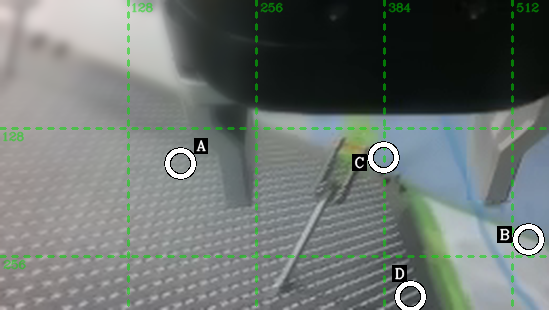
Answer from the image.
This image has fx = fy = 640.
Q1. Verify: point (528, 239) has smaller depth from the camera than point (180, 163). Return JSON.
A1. {"result": false}

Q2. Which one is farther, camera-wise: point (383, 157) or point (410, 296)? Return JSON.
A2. {"result": "point (383, 157)"}

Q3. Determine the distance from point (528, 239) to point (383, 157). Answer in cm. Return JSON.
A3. {"result_cm": 30.6}

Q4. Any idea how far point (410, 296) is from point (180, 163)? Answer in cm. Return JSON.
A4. {"result_cm": 30.3}

